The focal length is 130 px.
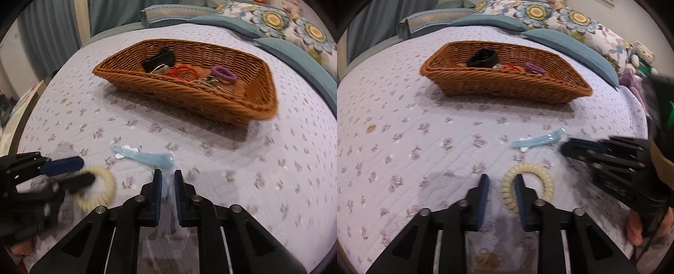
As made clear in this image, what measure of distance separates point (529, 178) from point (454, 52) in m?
0.30

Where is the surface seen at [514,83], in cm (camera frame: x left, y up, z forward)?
(-1.7, 8.4, 16.6)

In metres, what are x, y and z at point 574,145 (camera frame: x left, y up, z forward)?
(-0.086, 0.000, 0.138)

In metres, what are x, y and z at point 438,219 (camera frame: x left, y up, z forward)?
(0.042, -0.049, 0.067)

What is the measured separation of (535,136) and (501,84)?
0.283 ft

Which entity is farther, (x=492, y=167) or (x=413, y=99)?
(x=413, y=99)

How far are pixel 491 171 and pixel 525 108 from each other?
0.12 m

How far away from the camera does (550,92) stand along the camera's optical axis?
0.597ft

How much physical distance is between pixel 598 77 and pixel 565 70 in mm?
459

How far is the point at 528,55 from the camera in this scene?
26.4 centimetres

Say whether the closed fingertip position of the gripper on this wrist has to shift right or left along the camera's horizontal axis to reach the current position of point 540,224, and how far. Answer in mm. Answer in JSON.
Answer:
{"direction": "right", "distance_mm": 23}

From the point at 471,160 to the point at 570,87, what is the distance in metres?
0.17

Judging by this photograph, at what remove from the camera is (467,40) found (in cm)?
44.0

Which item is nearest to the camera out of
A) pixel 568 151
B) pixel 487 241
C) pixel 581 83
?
pixel 487 241

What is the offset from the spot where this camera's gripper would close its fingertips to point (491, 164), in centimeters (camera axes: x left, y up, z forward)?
(1.1, 1.4, 0.2)

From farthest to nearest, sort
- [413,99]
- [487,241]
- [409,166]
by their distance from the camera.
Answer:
[413,99] → [409,166] → [487,241]

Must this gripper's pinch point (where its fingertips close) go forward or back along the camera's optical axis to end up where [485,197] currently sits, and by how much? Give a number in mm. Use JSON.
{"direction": "back", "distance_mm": 34}

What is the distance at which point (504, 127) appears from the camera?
0.17m

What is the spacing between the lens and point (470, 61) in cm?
20.5

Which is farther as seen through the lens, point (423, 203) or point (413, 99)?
point (413, 99)

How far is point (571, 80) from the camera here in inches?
8.64

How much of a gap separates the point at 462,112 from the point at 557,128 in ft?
0.47

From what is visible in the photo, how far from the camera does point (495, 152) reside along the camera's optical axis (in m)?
0.14

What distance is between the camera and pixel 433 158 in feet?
0.40

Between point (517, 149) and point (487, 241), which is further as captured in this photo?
point (517, 149)

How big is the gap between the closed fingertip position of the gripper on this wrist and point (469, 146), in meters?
0.05

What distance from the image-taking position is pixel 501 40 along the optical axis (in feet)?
1.64
